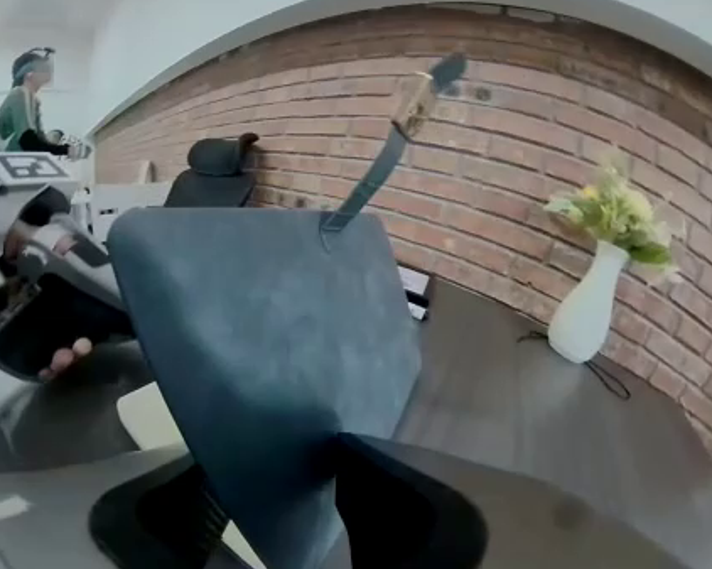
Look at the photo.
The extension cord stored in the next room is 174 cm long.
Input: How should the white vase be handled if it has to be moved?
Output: Grip it gently around the body and keep it upright so that it doesn't tip over or spill the flowers.
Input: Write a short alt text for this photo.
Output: A wide-angle view from a gripper at a dark desk, with a brick wall and a vase of flowers behind.
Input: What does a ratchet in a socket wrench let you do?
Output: It lets you keep turning a fastener one way by swinging the handle back and forth, without taking the socket off.
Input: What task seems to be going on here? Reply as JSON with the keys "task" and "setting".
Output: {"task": "using a gripper to handle a flat, dark item with a strap", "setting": "a desk beside a brick wall"}
Input: Give me the depth of the blue cover at <262, 358>. Report lengths in cm.
Output: ~6.8 cm
Input: How far away does the spot at pixel <258, 188> sit from the point where this was shot in cm?
Output: ~86.1 cm
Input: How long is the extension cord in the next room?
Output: The extension cord is 174 cm long.
